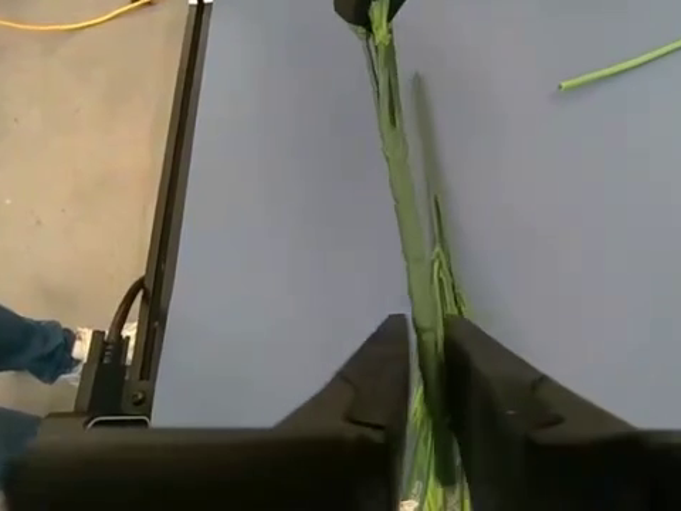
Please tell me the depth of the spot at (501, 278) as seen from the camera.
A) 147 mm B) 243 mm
B)
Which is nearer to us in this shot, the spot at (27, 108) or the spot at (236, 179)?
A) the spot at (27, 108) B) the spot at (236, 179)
B)
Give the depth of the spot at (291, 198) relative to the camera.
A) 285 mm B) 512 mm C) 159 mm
A)
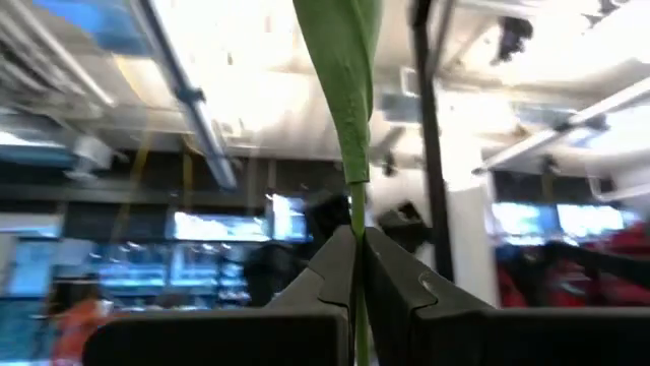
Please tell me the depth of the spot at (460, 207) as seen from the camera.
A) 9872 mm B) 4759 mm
B)
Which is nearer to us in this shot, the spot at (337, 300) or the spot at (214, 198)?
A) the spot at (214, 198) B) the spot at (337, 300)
B)
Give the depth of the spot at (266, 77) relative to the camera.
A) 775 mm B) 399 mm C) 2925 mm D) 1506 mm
C)
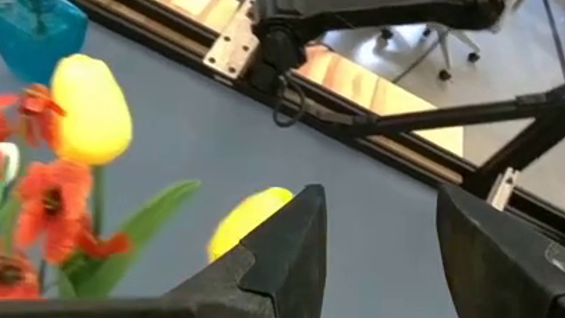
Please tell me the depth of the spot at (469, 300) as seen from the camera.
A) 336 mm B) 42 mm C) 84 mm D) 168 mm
C)
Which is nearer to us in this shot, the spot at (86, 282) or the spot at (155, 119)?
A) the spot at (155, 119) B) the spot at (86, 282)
B)
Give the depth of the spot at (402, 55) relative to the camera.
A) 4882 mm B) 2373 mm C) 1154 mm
B)
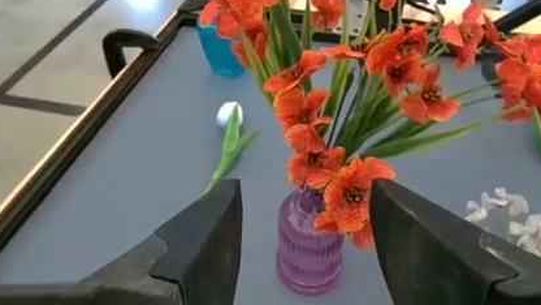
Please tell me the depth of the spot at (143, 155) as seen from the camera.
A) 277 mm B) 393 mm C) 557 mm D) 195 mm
C)
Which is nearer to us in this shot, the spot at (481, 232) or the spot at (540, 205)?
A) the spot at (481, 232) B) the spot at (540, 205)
A)
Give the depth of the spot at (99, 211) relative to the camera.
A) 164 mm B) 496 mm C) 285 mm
B)
